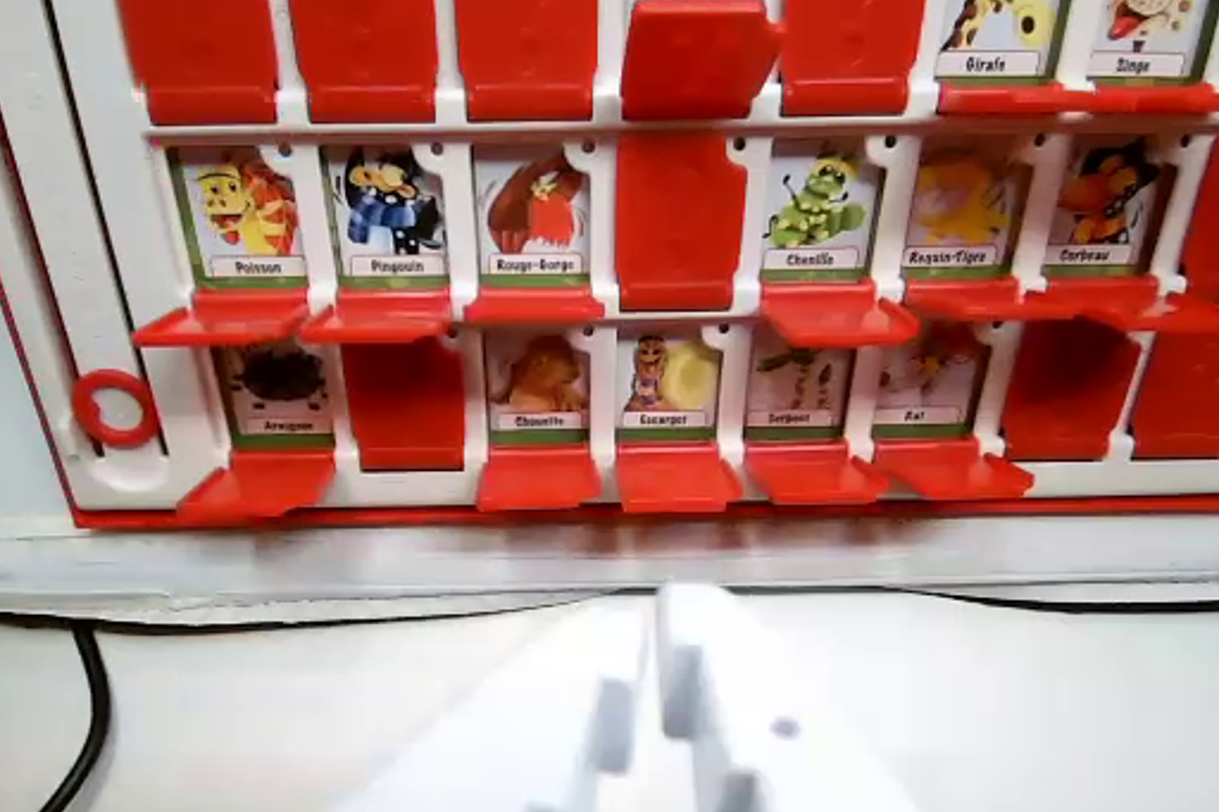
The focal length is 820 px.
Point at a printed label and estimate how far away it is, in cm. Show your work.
Position in the image: (239, 215)
Edges: (181, 224), (296, 209)
Span in pixels = √((296 - 181)² + (224 - 209)²) = 116 px
Physical span ≈ 2.6 cm
Distance = focal length × physical span / span in pixels = 820 × 2.6 / 116 = 18.4 cm
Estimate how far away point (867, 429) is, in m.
0.208
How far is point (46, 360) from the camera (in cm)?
19.3
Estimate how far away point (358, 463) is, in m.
0.207
